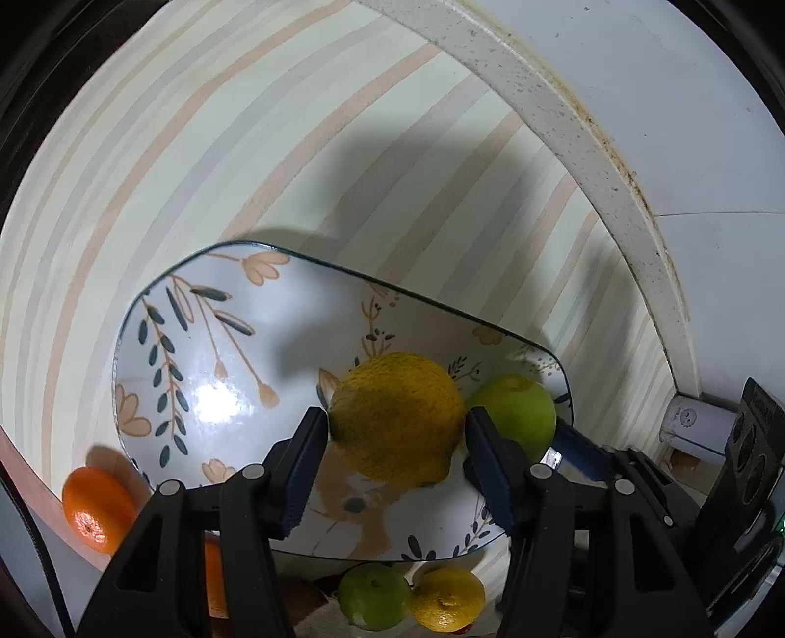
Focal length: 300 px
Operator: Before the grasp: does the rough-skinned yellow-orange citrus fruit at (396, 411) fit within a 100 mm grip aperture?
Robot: Yes.
